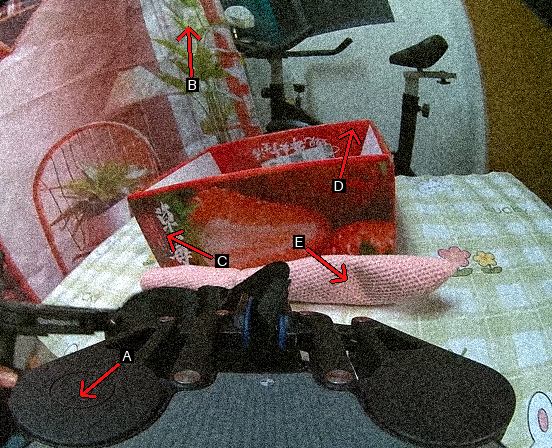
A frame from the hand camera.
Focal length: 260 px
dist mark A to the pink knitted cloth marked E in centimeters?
20.5 cm.
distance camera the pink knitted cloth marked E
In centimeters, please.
21.2 cm.
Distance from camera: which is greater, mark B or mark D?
Mark B.
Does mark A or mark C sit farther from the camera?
Mark C.
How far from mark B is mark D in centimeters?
80.6 cm.
